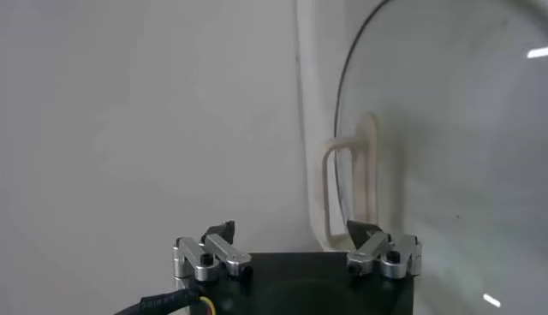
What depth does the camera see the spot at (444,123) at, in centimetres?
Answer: 17.7 centimetres
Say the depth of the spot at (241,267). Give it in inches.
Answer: 6.0 inches
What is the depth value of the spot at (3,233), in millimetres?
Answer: 540 millimetres
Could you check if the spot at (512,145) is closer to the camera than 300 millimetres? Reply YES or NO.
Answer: YES
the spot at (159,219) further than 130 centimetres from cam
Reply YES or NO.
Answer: NO
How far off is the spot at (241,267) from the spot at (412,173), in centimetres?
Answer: 14.8 centimetres
